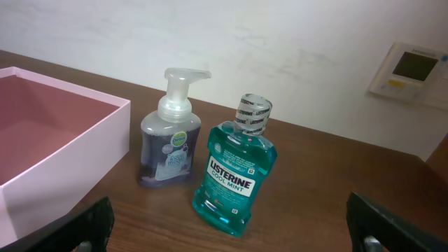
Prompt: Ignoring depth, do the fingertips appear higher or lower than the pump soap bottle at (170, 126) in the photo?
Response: lower

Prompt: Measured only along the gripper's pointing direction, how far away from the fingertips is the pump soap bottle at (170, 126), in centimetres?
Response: approx. 18 centimetres

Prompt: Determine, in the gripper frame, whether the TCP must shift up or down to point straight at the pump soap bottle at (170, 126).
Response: down

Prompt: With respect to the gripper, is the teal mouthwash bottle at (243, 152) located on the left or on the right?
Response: right

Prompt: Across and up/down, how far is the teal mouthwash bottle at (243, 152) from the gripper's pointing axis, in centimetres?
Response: 2 centimetres to the right, 5 centimetres down

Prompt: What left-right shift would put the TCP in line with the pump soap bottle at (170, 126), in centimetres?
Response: 6 centimetres to the left

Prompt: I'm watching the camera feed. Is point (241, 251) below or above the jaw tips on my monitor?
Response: below

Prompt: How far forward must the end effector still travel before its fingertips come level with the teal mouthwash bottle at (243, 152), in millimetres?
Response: approx. 126 millimetres

